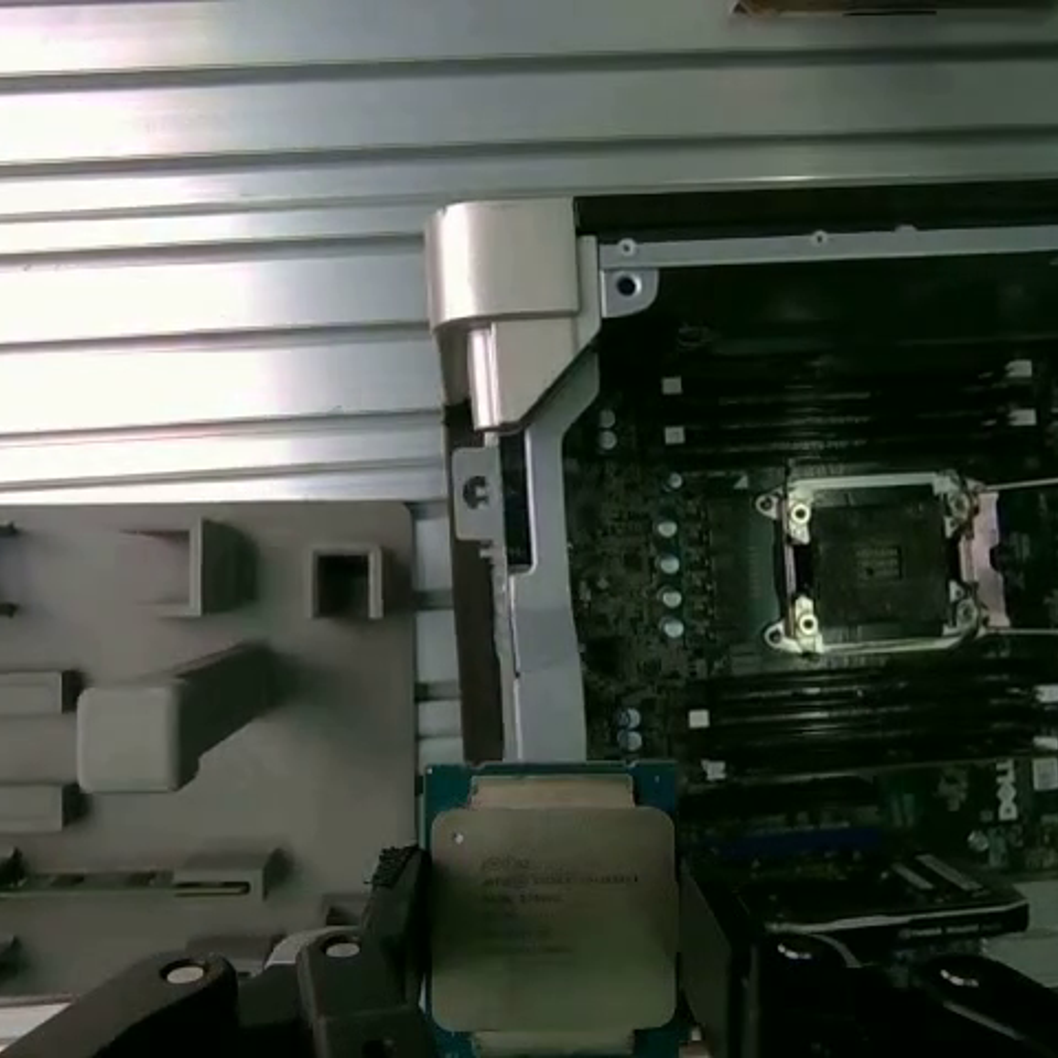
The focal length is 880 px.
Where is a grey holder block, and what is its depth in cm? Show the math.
Position in the image: (146, 732)
Edge pixels: (161, 675), (190, 779)
Size in the image = √((190 - 161)² + (779 - 675)²) = 108 px
Physical size ≈ 3.0 cm
Depth = focal length × physical size / size in the image = 880 × 3.0 / 108 = 24.4 cm
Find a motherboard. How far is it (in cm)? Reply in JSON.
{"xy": [887, 589], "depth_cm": 36.9}
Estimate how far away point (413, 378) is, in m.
0.386
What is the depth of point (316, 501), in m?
0.379
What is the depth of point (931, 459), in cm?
37.2
